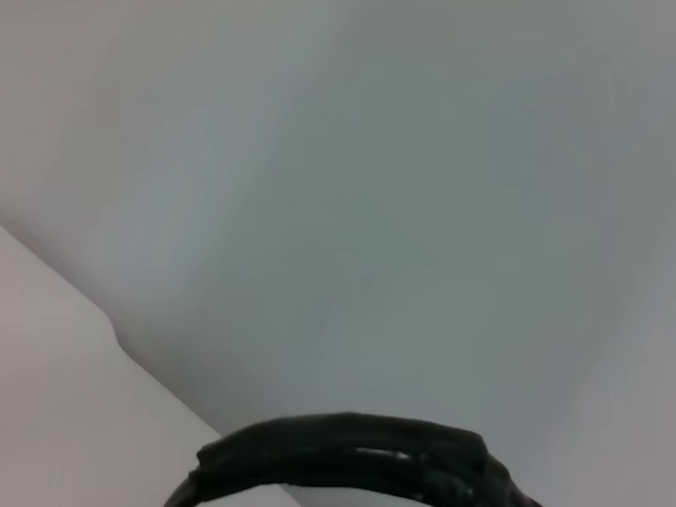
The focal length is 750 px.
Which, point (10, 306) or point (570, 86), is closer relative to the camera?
point (570, 86)

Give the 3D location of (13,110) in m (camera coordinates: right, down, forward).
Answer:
(-0.281, -0.124, 0.673)

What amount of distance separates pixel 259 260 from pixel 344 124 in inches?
4.60

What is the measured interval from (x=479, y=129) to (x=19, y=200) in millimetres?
409

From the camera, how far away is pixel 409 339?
497 millimetres

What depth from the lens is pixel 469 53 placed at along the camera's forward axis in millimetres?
487

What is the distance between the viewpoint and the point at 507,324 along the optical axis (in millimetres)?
467

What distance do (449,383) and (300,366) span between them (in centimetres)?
11.0

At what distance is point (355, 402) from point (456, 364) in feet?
0.256

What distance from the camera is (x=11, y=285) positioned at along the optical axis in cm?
57.5

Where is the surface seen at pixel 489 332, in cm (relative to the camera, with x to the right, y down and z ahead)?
(9.5, 5.0, 47.2)

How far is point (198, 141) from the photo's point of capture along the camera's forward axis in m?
0.584

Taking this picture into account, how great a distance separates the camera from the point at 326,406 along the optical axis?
524 millimetres

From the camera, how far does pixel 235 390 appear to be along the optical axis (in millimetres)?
558

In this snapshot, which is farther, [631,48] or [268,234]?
[268,234]

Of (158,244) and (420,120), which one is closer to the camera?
(420,120)

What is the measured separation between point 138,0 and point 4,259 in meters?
0.229

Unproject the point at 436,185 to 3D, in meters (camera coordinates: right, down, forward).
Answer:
(0.065, -0.045, 0.492)

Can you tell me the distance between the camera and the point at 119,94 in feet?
2.036

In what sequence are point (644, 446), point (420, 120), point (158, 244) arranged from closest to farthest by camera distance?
point (644, 446) < point (420, 120) < point (158, 244)

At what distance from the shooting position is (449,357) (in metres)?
0.484

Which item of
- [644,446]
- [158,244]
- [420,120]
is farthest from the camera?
[158,244]

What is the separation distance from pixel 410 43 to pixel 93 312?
1.031 ft
